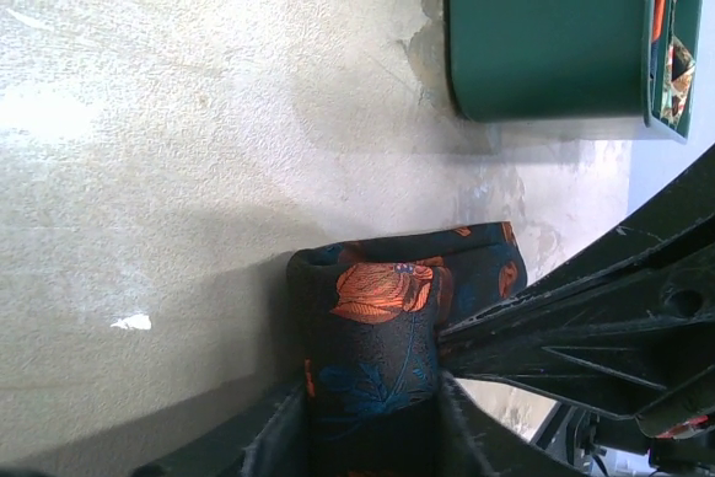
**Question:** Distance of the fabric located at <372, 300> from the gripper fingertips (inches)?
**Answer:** 1.4

